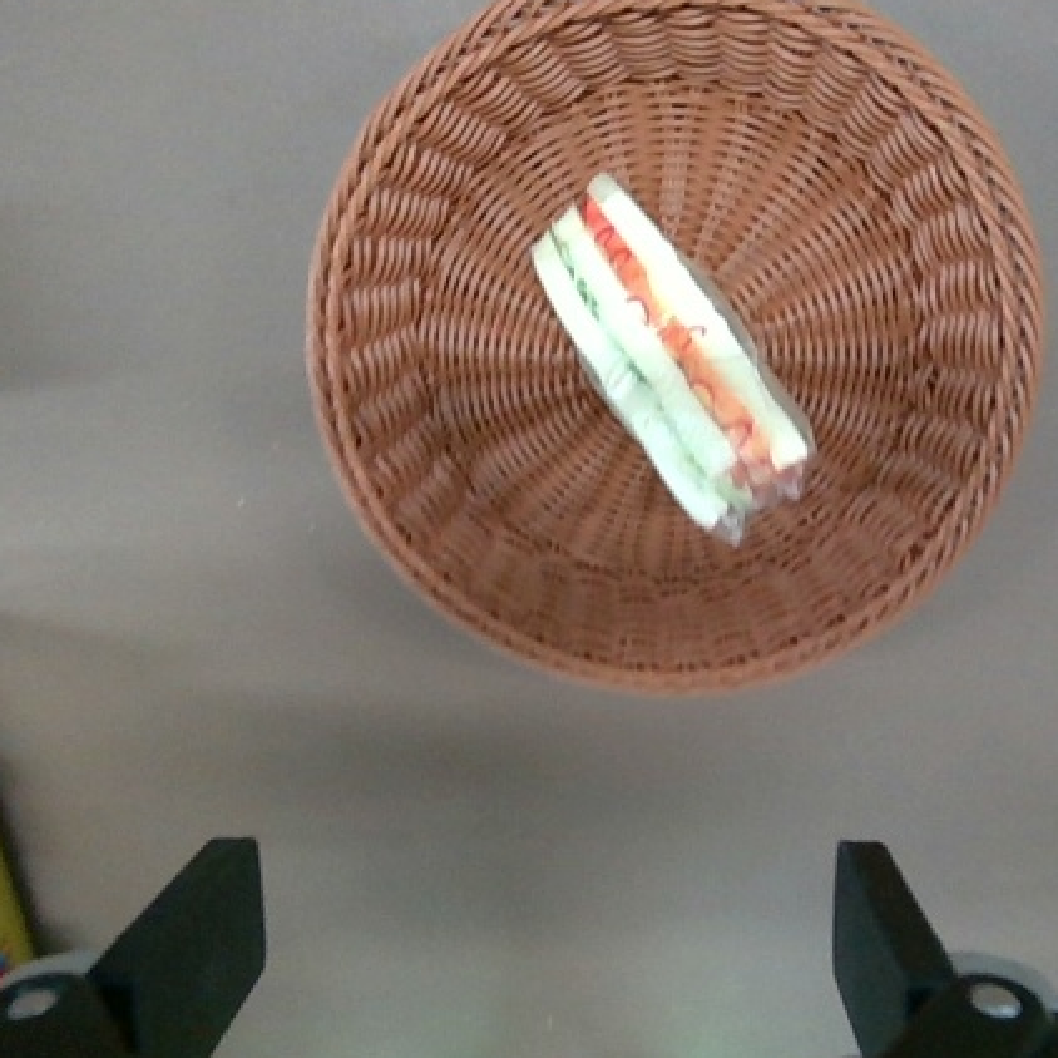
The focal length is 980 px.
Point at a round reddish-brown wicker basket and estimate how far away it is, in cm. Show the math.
Pixel: (808, 154)
Edge pixels: (309, 323), (1041, 323)
Size in the image = 1041 - 309 = 732 px
Actual size ≈ 28.7 cm
Depth = focal length * actual size / size in the image = 980 * 28.7 / 732 = 38.4 cm
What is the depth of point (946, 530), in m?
0.404
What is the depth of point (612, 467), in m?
0.444
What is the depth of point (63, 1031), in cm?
9.9
